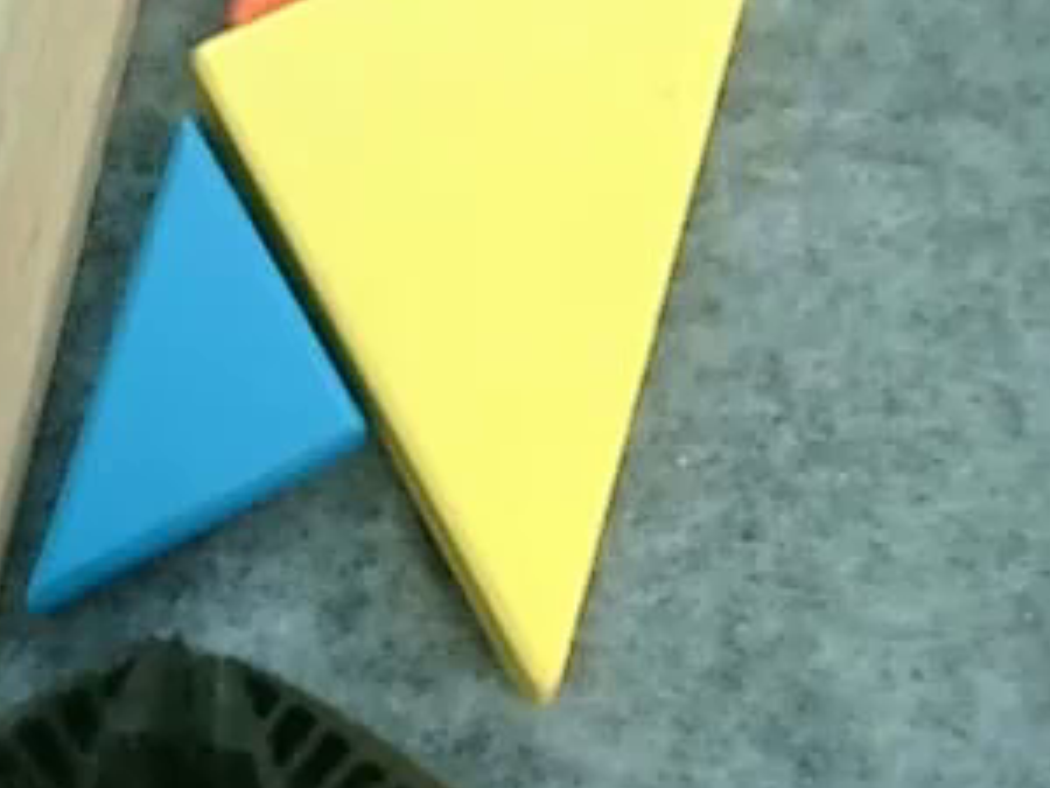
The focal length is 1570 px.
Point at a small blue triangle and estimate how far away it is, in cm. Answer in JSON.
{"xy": [225, 404], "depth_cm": 14.0}
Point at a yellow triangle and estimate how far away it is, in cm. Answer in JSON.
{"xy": [467, 127], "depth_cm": 14.7}
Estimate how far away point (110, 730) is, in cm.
11.0
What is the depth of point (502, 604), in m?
0.137
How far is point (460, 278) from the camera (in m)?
0.143
